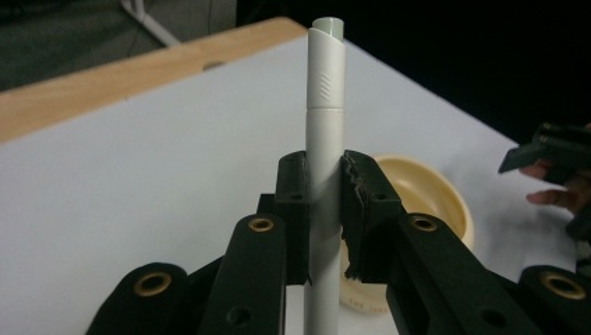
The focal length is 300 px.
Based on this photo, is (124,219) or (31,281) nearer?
(31,281)

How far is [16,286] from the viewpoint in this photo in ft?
0.688

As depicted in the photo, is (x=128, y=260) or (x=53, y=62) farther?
(x=53, y=62)

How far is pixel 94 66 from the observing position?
1373 mm

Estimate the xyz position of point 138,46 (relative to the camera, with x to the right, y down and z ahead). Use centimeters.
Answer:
(-80.4, -62.0, 154.0)

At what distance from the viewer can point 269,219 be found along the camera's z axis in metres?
0.073

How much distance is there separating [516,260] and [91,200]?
0.433 m

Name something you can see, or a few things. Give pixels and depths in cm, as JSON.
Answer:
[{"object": "tube", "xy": [325, 126], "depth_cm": 10.0}]

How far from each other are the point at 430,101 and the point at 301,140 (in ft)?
0.887

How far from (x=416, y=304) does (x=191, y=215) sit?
0.243 meters

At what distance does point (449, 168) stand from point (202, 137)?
0.320 m

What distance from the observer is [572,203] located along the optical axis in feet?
1.051

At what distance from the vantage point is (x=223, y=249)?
10.35 inches

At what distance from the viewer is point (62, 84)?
1.211ft

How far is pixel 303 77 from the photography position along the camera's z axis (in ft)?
1.537

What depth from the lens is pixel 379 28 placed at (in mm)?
1109

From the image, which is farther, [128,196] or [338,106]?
[128,196]

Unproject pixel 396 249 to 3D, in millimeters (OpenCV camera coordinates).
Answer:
(24, 19, 71)
